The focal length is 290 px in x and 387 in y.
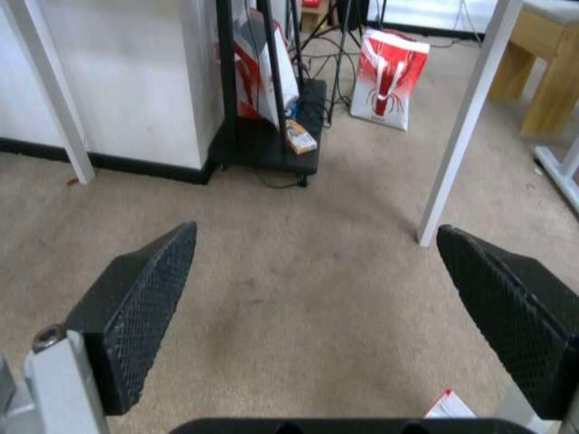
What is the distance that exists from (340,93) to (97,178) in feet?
4.125

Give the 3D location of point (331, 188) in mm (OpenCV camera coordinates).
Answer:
(147, -92, 1127)

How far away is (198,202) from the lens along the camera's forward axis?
40.26 inches

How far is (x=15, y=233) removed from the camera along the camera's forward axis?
0.881 metres

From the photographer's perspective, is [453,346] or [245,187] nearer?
[453,346]

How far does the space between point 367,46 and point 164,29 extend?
0.897 meters

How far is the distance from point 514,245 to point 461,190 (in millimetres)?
249

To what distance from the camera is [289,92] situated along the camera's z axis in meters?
1.160

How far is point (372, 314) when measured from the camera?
789mm

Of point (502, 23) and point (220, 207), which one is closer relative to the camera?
point (502, 23)

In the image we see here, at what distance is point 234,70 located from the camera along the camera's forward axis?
1000 millimetres

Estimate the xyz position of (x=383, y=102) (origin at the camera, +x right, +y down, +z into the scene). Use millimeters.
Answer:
(432, -427, 1402)

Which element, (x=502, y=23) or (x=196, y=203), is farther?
(x=196, y=203)

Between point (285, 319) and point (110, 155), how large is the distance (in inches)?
32.41

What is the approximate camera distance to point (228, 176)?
3.694 feet

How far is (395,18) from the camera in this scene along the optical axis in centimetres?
257.1

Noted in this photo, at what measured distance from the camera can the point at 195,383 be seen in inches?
25.55

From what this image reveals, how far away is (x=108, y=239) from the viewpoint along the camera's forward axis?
89.4 centimetres

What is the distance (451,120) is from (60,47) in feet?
5.664

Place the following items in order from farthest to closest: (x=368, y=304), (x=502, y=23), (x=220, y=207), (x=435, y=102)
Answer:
(x=435, y=102) > (x=220, y=207) > (x=368, y=304) > (x=502, y=23)

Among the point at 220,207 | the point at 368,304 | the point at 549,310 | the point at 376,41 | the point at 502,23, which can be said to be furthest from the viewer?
the point at 376,41

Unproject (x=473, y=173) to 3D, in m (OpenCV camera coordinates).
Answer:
(0.776, -0.151, 1.254)

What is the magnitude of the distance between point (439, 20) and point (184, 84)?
2487 mm
